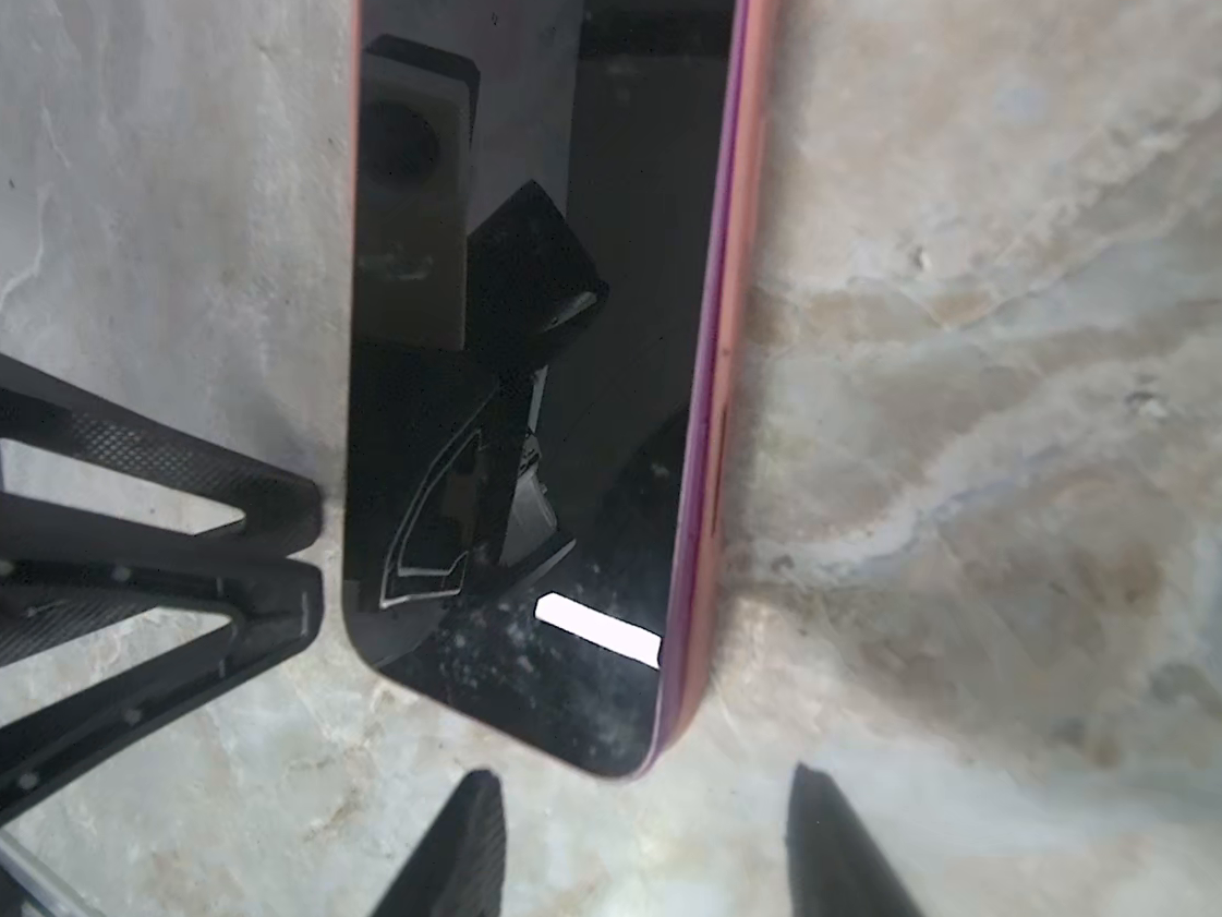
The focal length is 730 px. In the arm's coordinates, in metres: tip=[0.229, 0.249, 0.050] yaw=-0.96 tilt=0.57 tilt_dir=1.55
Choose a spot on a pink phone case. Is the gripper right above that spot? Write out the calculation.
Pink phone case: at (689, 631)
Where the gripper would land: (736, 674)
Error right in the image ≈ -0.003 m
Error up in the image ≈ 0.011 m
Image right, in the arm's axes = (cos(yaw), sin(yaw)) = (cos(-0.96), sin(-0.96)) = (0.574, -0.819)
Image up, in the arm's axes = (-sin(yaw), cos(yaw)) = (0.819, 0.574)
Move = error right × image right + error up × image up = -0.003 × (0.574, -0.819) + 0.011 × (0.819, 0.574) = (0.007, 0.009) m
Goal = tip + move = (0.229, 0.249) + (0.007, 0.009) = (0.236, 0.258) m
Distance to move = √(0.007² + 0.009²) = 0.011 m
Lined up (within 0.02 m)? 0.011 < 0.02, so yes
